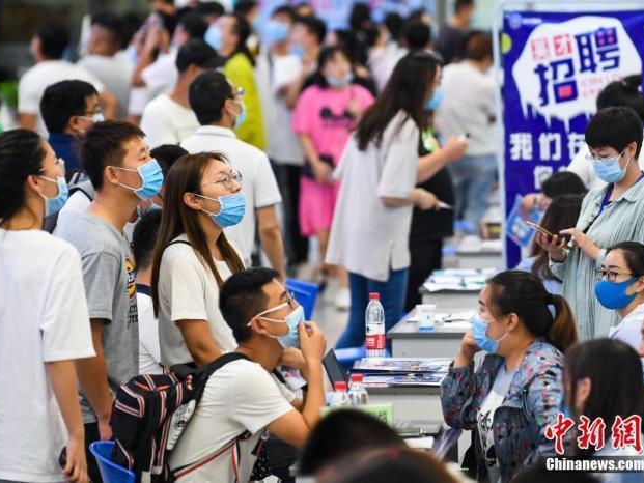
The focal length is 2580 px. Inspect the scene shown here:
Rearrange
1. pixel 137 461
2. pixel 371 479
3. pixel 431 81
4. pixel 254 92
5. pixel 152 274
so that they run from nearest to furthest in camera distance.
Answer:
pixel 371 479, pixel 137 461, pixel 152 274, pixel 431 81, pixel 254 92

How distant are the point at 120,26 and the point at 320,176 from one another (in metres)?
1.69

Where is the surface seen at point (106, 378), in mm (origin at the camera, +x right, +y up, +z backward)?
(-610, -389, -7296)

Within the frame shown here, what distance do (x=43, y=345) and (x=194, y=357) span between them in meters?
1.63

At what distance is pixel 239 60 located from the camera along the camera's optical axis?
16.0 meters

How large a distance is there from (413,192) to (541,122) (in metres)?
0.96

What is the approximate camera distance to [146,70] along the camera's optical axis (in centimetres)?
1648

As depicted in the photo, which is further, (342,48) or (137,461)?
(342,48)

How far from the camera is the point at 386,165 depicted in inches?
493

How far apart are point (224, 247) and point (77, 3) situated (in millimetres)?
32680

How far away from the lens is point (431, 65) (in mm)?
12627

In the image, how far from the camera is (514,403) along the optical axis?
24.1 feet

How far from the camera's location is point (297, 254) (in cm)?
1936

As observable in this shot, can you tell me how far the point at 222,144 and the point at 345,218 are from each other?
211 centimetres

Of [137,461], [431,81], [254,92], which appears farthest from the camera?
[254,92]

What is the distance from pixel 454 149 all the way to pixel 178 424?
5.98m

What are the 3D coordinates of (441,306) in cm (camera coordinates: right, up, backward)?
(55, -30, -1195)

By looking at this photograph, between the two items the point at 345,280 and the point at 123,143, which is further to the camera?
the point at 345,280

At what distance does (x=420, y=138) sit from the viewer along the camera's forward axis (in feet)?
42.3

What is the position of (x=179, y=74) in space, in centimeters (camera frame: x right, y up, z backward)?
(-74, 87, -1336)

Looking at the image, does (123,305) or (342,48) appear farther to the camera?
(342,48)

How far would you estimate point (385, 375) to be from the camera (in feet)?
29.3

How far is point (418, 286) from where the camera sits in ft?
44.4
